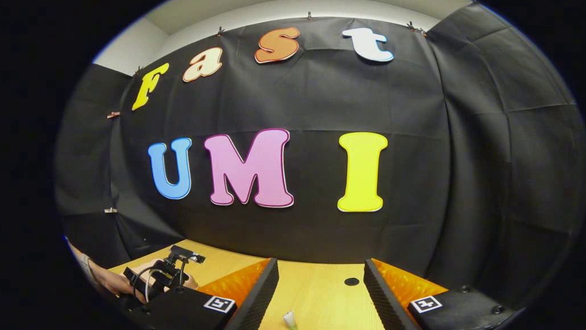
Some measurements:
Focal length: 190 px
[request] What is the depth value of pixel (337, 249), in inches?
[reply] 25.3 inches
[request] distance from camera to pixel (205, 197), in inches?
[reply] 28.7 inches
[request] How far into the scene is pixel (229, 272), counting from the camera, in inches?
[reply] 24.3 inches
